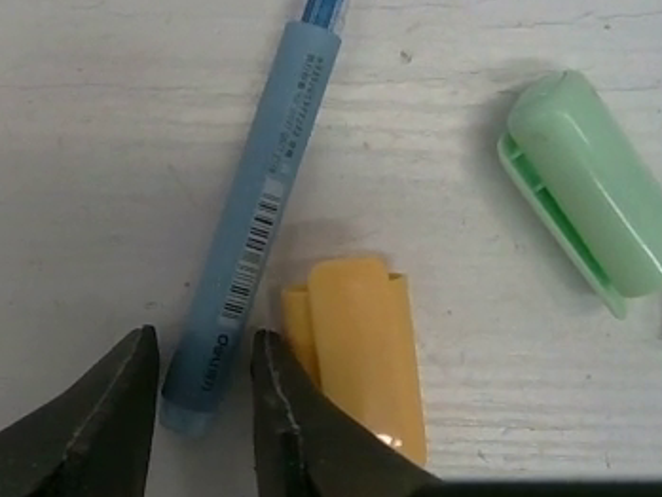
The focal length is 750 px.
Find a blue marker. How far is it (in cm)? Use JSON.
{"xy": [207, 351], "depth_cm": 14.3}
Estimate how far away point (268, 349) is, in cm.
13.2
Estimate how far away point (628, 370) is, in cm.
14.9
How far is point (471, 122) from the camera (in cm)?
14.5
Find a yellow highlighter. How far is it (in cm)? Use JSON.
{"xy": [351, 334], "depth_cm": 13.4}
